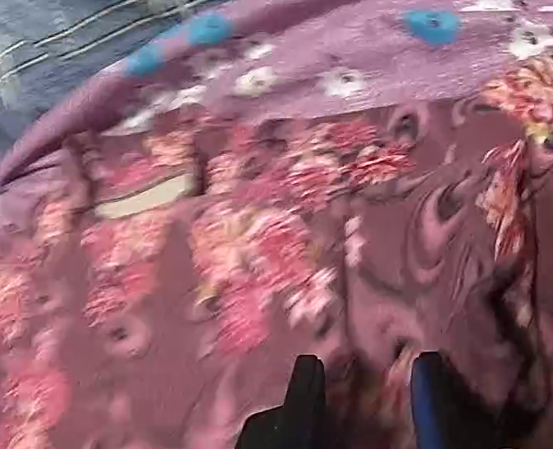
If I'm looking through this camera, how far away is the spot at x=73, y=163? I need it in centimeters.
I'd say 29.0 cm.

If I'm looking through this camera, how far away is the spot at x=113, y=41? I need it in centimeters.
I'd say 28.5 cm.

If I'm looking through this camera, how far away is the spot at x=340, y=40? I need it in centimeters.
I'd say 22.4 cm.

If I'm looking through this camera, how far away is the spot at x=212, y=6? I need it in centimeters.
I'd say 26.0 cm.

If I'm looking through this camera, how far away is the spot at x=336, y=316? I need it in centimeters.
I'd say 13.8 cm.

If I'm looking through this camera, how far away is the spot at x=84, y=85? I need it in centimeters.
I'd say 29.9 cm.

